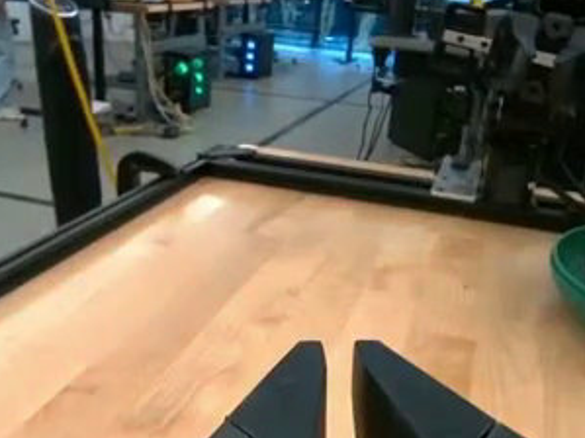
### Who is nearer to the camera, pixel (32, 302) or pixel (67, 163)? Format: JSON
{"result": "pixel (32, 302)"}

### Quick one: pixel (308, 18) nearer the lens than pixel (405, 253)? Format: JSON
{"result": false}

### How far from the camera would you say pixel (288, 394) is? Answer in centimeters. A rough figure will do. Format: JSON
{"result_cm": 8}

